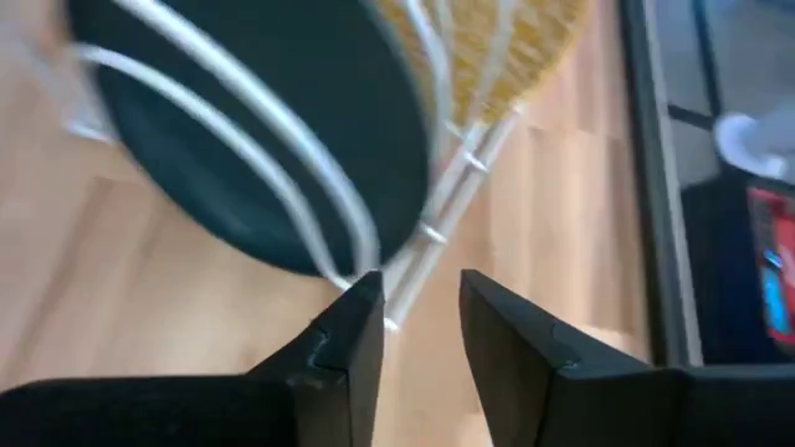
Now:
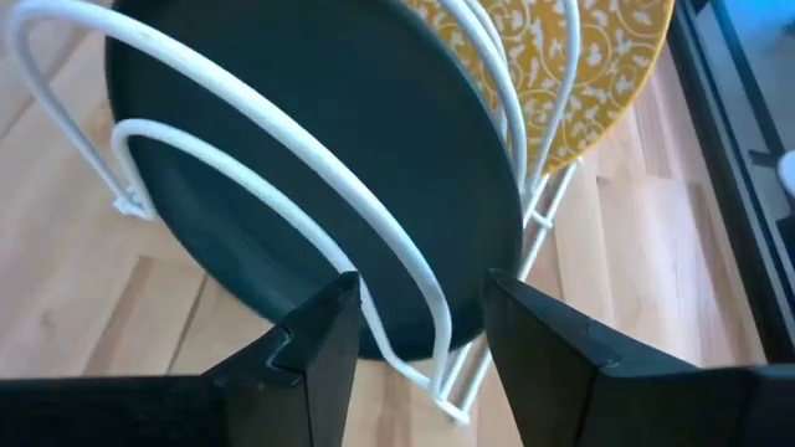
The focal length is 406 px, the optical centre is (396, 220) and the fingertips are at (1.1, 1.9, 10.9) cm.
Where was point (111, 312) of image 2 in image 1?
[70, 231]
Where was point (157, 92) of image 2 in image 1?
[120, 28]
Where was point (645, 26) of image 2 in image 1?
out of view
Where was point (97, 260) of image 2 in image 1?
[53, 179]
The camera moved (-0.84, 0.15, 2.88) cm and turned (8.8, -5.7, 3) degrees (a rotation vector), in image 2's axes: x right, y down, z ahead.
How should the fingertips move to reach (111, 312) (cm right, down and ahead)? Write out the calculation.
Same point in image 1: (70, 231)
Lens distortion: small
With the camera's turn undone = (70, 231) rotated by (-8.8, 5.7, -3) degrees = (129, 306)
Shift in x = 129 - 111 = 18 px
Pixels from centre = 129 - 396 = -267 px
Depth = (focal length * move right - pixels from centre * move ahead) / shift = (406 * (-0.84) - (-267) * 2.88) / 18 = (-341.04 - (-768.96)) / 18 = 427.92 / 18 = 23.8 cm
Right of the camera ~ -17.0 cm
Down from the camera ~ 5.5 cm
Offset = (right, down, depth) - fingertips = (-17.0, 5.5, 23.8) - (1.1, 1.9, 10.9) = (-18.1, 3.6, 12.9) cm
Between the fingers? no
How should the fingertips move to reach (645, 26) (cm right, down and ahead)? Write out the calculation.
Same point in image 1: out of view, so can't triangulate
Estimated depth ~ 20.5 cm
Right of the camera ~ 12.7 cm
Down from the camera ~ -9.9 cm
Offset = (right, down, depth) - fingertips = (12.7, -9.9, 20.5) - (1.1, 1.9, 10.9) = (11.6, -11.8, 9.6) cm
Between the fingers? no
